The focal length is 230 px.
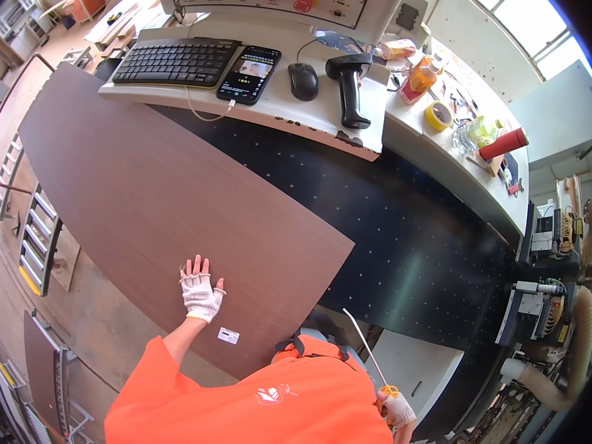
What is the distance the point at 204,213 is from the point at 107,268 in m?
0.385

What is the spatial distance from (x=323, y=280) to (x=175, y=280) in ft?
1.442

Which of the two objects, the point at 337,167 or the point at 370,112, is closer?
the point at 370,112

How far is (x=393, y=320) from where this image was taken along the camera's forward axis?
2.311 feet

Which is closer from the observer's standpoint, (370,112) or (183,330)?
(370,112)

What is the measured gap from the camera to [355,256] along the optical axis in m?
0.704

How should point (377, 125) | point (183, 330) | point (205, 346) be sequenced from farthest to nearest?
point (205, 346) > point (183, 330) > point (377, 125)

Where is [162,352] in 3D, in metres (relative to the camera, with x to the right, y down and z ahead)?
(-0.220, 0.224, 0.289)

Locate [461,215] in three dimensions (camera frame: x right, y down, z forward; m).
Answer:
(0.725, -0.027, 0.803)

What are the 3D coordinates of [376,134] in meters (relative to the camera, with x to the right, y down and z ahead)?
(0.155, -0.164, 0.394)

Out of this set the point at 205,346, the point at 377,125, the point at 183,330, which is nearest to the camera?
the point at 377,125

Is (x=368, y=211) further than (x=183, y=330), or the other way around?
(x=368, y=211)

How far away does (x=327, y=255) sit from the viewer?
0.675 metres

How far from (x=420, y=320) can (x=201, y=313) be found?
2.517 feet

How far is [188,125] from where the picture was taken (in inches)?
26.10

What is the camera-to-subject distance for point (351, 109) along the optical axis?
36.0 centimetres

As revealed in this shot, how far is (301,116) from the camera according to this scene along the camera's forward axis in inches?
14.53

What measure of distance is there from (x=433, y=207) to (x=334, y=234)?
43.7 cm

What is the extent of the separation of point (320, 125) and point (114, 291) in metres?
1.771

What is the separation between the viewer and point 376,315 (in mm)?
702

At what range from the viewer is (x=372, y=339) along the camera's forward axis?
1.497 meters

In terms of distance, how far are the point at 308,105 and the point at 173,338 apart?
0.591 meters

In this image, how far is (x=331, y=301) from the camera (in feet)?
2.255
